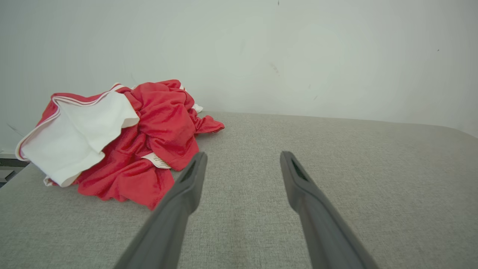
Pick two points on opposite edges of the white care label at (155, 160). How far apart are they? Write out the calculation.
Physical size ≈ 3.2 cm
Edge pixels: (146, 154), (169, 168)
Size in the image = sqrt((169 - 146)^2 + (168 - 154)^2) = 27 px
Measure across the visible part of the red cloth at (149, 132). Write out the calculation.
Physical size ≈ 18.0 cm
Edge pixels: (95, 195), (185, 91)
Size in the image = sqrt((185 - 95)^2 + (195 - 91)^2) = 138 px
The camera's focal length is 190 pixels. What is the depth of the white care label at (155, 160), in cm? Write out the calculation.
Depth = focal length * physical size / size in the image = 190 * 3.2 / 27 = 22.5 cm
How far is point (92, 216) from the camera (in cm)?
18.7
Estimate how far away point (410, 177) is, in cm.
26.0
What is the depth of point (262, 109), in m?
0.636
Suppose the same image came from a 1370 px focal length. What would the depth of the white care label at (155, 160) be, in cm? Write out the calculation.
Depth = focal length * physical size / size in the image = 1370 * 3.2 / 27 = 162.4 cm
